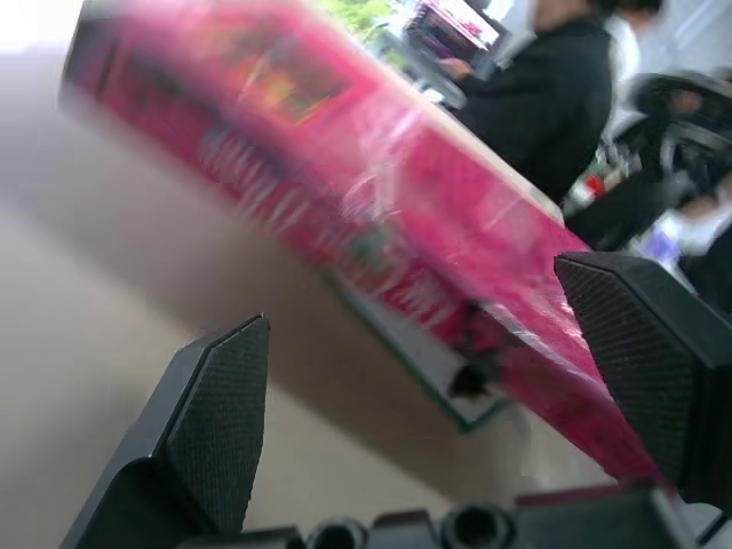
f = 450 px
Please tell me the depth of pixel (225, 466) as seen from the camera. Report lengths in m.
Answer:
The camera is 0.08 meters from pixel (225, 466).
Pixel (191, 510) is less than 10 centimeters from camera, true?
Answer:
Yep
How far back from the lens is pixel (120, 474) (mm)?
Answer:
It's roughly 59 millimeters from the lens.
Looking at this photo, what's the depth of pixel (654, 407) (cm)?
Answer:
7 centimeters.
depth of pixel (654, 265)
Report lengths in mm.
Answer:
Approximately 81 millimeters.
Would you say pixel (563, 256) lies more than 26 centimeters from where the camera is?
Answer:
Nope
